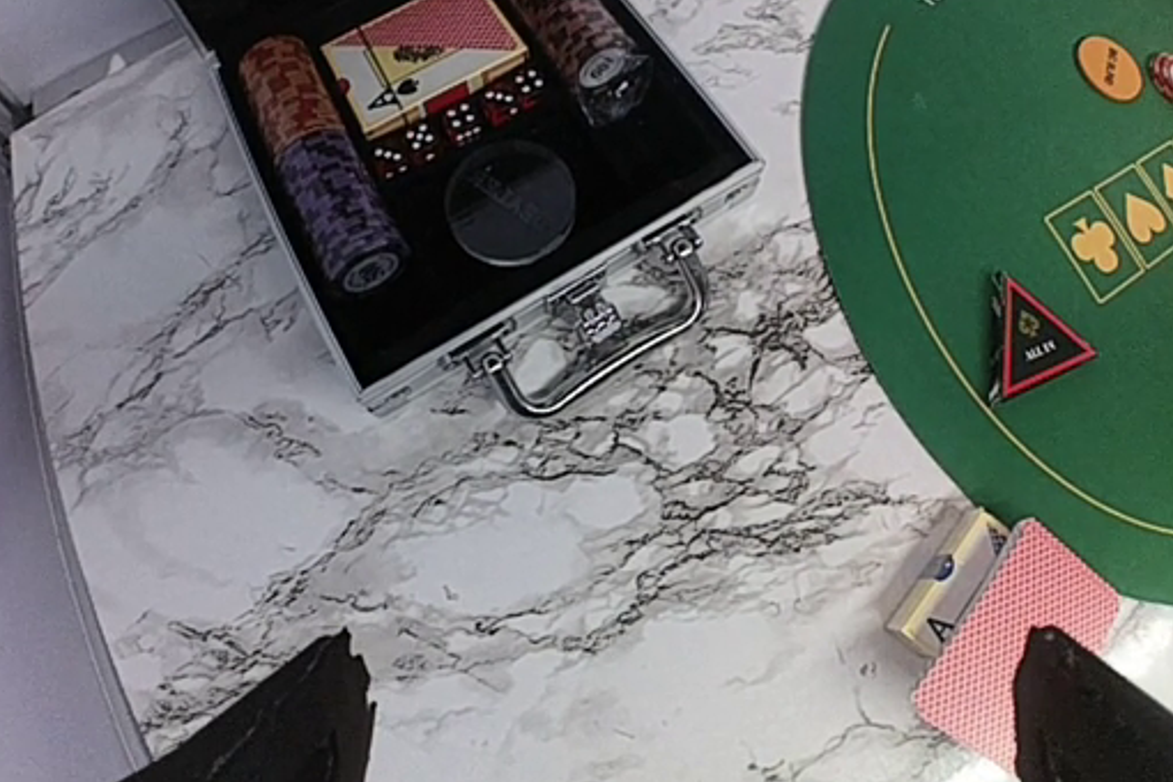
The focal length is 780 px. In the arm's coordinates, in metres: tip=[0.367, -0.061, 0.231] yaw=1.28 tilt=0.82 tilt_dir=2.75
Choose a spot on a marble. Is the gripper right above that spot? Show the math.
Marble: pixel (702, 753)
Where the gripper would land: (631, 617)
Gap right in the picture ≈ 0.028 m
Gap up in the picture ≈ -0.059 m
Picture right, in the arm's axes = (cos(yaw), sin(yaw)) = (cos(1.28), sin(1.28)) = (0.287, 0.958)
Picture up, in the arm's axes = (-sin(yaw), cos(yaw)) = (-0.958, 0.287)
Move = gap right × picture right + gap up × picture up = 0.028 × (0.287, 0.958) + (-0.059) × (-0.958, 0.287) = (0.065, 0.010) m
Goal = tip + move = (0.367, -0.061) + (0.065, 0.010) = (0.432, -0.051) m
Distance to move = √(0.065² + 0.010²) = 0.066 m
Lined up (within 0.02 m)? 0.066 ≥ 0.02, so no
